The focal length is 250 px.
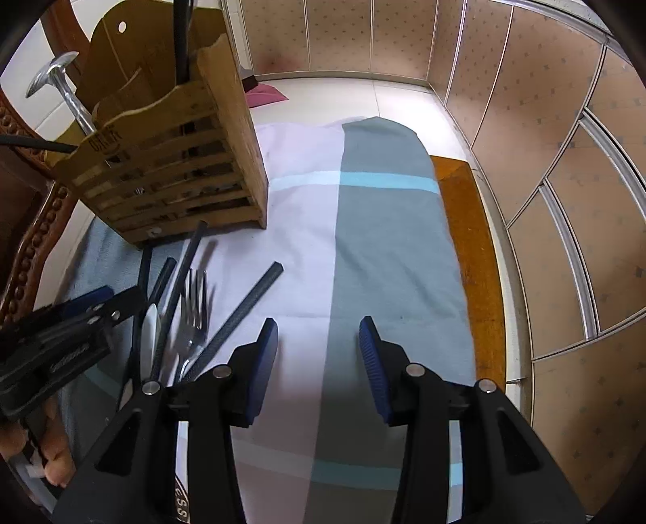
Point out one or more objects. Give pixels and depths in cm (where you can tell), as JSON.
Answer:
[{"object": "spoon", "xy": [61, 93]}, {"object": "loose black handle", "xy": [246, 310], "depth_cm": 15.3}, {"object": "pale floor", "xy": [363, 97], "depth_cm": 109.6}]

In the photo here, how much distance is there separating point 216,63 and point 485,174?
0.925 meters

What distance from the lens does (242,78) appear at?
3.186 ft

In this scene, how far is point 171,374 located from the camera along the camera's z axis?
134 mm

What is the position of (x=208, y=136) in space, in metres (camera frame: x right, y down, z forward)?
(-0.057, -0.065, 0.106)

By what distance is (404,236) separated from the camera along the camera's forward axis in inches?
6.37

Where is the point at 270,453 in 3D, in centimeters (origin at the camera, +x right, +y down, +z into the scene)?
(-2.8, 10.9, 10.8)

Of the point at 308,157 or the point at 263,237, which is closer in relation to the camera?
the point at 263,237

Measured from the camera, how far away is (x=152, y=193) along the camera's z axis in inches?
5.26

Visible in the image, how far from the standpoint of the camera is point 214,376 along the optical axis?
0.072 meters

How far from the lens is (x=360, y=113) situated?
39.60 inches

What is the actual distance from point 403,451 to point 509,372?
604mm

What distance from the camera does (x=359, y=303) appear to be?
0.480 feet

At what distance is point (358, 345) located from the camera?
0.135 m

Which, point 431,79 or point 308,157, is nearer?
point 308,157

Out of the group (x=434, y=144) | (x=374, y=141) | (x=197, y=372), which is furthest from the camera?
(x=434, y=144)

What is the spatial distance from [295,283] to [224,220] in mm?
72

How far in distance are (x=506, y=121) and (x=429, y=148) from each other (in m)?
0.377
